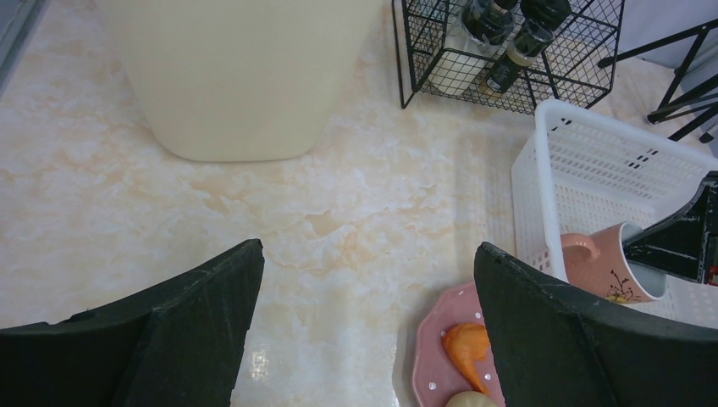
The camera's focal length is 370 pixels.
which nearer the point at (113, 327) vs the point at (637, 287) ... the point at (113, 327)
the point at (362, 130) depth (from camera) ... 18.7 inches
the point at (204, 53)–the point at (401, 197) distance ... 10.8 inches
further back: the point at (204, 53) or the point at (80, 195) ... the point at (80, 195)
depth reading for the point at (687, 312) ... 20.1 inches
